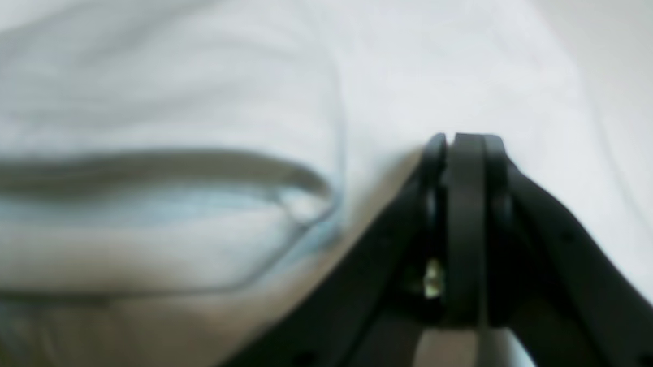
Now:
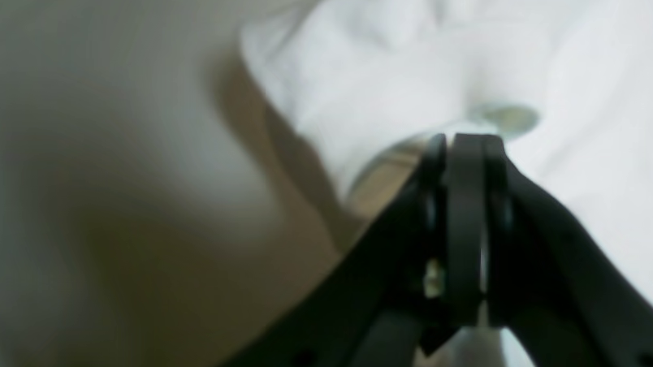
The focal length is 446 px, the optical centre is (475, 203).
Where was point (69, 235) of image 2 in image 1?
out of view
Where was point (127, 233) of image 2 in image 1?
out of view
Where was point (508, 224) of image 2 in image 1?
on the gripper
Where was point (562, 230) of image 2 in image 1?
on the gripper
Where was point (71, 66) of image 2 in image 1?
out of view
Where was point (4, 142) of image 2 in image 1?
out of view
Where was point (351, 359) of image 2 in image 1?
on the gripper
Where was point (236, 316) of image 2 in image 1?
out of view
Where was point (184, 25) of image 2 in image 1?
out of view
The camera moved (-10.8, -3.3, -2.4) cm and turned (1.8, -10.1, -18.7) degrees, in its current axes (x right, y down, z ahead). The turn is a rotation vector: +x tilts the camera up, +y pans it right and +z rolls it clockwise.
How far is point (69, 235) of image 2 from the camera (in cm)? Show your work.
Same point in image 1: out of view, so can't triangulate
Depth ≈ 17.2 cm
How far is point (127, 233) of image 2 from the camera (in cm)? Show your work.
Same point in image 1: out of view, so can't triangulate
Depth ≈ 17.2 cm
